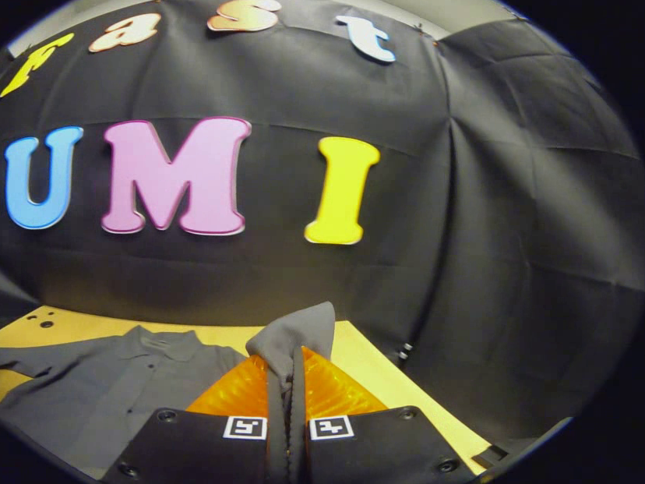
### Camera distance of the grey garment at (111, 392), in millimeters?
254 mm

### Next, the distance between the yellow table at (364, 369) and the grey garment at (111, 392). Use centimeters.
55 cm

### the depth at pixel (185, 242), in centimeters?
53 cm

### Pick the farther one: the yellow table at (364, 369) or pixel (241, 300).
pixel (241, 300)

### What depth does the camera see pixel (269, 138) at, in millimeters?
518 mm

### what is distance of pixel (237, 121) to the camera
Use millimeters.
480 mm

